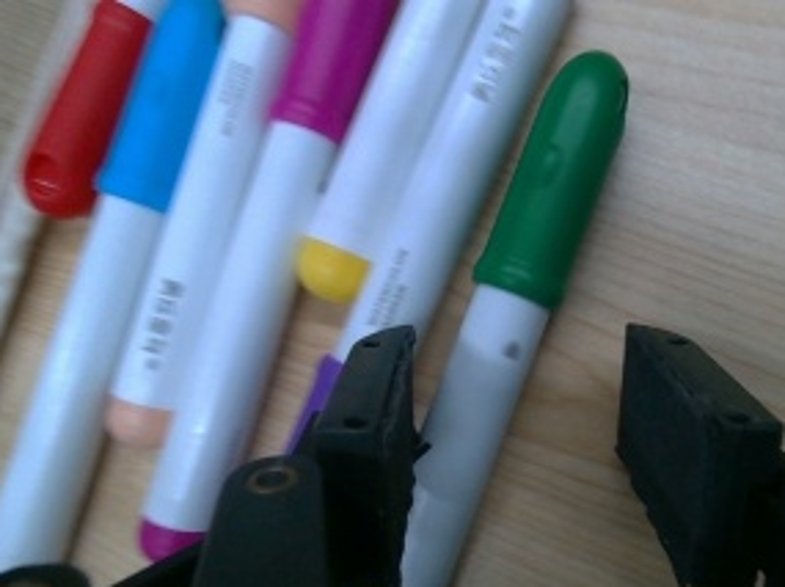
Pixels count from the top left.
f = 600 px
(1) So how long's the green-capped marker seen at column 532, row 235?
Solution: 46 millimeters
